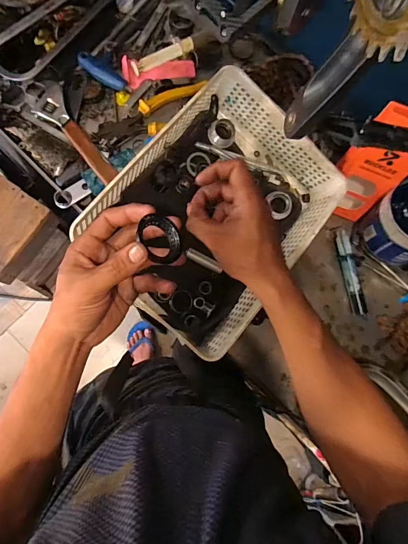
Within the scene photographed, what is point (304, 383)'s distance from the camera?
0.38m

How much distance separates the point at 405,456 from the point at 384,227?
0.969ft

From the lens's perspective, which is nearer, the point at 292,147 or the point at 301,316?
the point at 301,316

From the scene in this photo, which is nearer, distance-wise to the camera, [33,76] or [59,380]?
[59,380]

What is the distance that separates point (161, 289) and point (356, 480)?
265 millimetres

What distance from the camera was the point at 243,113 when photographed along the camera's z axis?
532 millimetres

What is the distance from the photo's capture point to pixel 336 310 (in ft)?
1.92

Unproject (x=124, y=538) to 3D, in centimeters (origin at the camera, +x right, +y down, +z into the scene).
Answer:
(-5.1, 17.0, 22.3)

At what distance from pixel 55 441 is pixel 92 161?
1.232 ft

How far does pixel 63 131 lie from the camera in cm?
52.1

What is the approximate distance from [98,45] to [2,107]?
0.19m

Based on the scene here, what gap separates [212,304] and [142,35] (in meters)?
0.47

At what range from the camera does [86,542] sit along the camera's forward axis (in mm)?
225

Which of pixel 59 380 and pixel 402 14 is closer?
pixel 402 14

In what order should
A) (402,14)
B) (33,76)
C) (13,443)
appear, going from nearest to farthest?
(402,14)
(13,443)
(33,76)

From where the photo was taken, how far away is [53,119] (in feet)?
1.72

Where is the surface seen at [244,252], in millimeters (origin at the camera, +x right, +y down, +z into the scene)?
(40, -20, 354)

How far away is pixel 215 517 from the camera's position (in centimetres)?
23.6

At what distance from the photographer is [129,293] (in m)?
0.36

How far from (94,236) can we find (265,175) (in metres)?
0.33

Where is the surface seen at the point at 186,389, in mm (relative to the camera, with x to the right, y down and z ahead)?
(-24, 150, 455)

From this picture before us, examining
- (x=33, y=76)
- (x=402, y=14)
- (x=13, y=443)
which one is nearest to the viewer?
(x=402, y=14)

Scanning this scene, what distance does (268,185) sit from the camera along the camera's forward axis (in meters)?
0.57
